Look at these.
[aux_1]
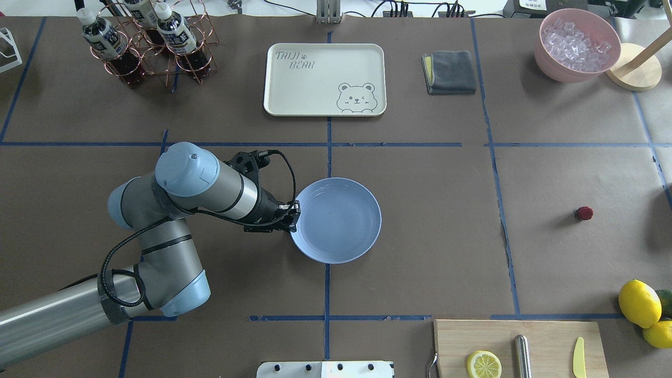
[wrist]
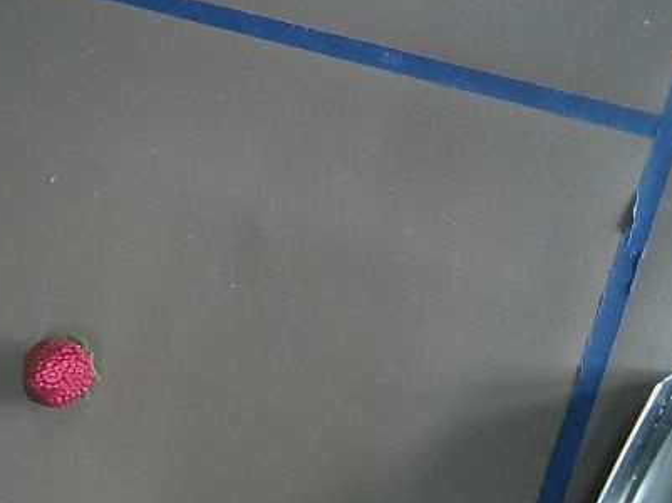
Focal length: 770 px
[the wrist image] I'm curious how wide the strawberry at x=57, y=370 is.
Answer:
0.033m
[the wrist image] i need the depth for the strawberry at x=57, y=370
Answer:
0.343m
